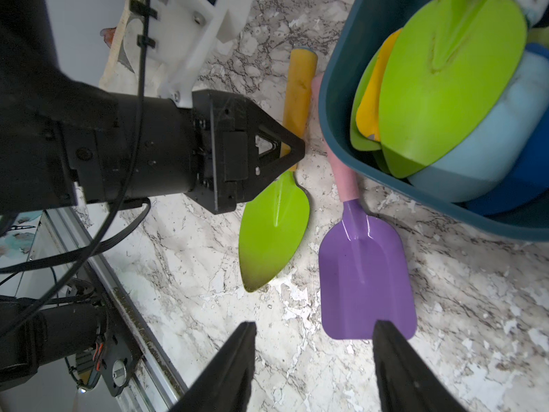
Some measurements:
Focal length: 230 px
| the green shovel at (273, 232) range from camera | 22.9 centimetres. |
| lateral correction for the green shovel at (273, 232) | Left. |
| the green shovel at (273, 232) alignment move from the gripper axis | 3.5 centimetres left, then 3.6 centimetres down. |
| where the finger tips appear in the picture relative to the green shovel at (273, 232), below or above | Below. |
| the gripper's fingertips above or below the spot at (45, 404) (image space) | Above. |
